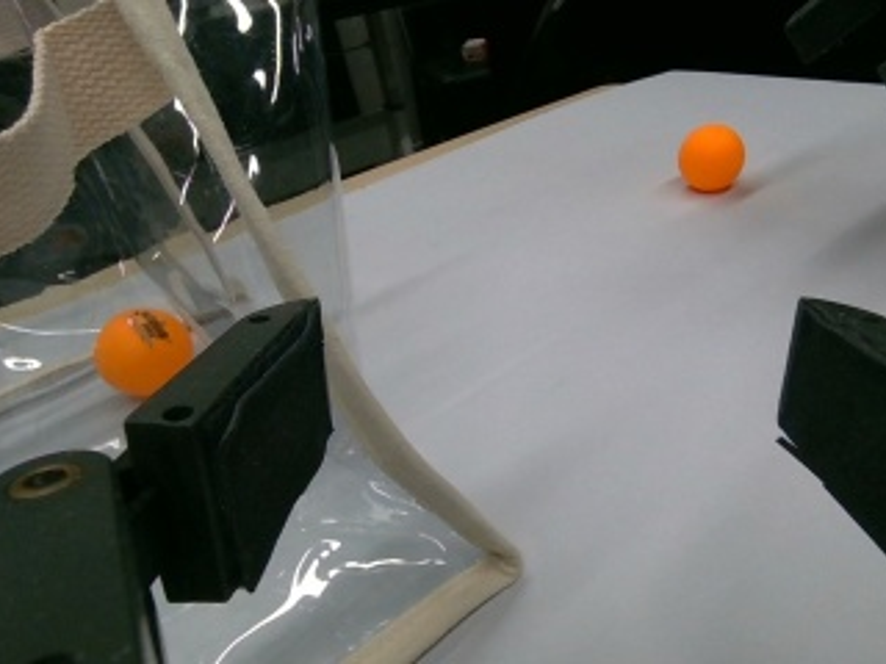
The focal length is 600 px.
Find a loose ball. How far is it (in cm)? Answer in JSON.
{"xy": [710, 156], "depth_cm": 36.4}
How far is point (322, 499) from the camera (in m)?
0.212
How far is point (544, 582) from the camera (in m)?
0.176
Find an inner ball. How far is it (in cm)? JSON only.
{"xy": [145, 349], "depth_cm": 25.7}
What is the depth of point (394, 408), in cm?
25.0
